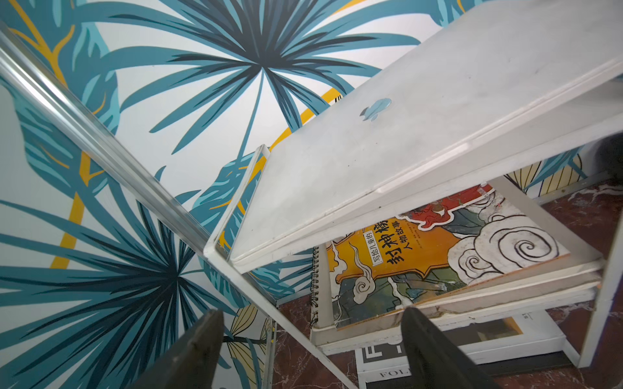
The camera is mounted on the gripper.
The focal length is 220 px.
How far is the point at (54, 36) from where the picture was taken?
Answer: About 0.306 m.
Does the camera see the point at (179, 134) at a greater distance than the point at (355, 142)?
Answer: Yes.
Can you see whether the point at (353, 140) or the point at (80, 328) is farther from the camera?
Answer: The point at (80, 328).
What's the range from the camera to the point at (275, 74)?
Answer: About 0.345 m.
Can you tell how far the point at (559, 41) is from the camera?
Answer: About 0.124 m.
Give the 3D distance separating the point at (353, 140) and the point at (559, 41).
Answer: About 0.131 m.
